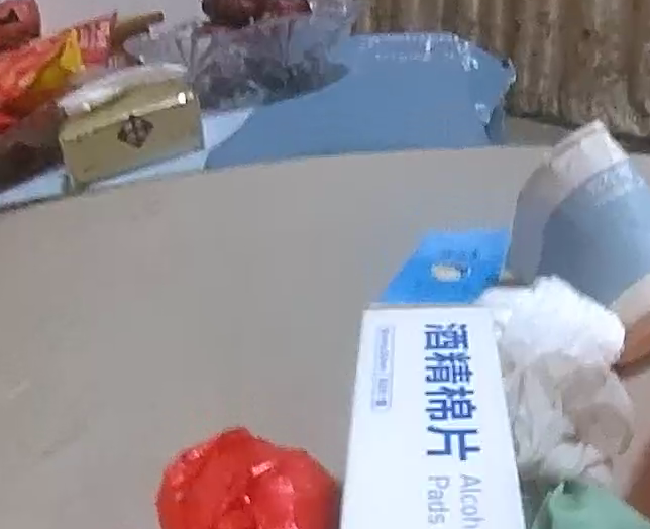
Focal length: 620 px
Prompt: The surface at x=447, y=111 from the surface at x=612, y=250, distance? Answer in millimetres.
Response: 374

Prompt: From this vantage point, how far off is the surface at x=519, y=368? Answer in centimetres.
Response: 17.6

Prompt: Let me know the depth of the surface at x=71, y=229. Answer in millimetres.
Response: 428

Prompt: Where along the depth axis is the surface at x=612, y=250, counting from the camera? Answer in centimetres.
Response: 20.6

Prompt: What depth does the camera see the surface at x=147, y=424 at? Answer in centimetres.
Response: 23.5

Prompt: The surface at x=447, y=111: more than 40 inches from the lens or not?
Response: No.

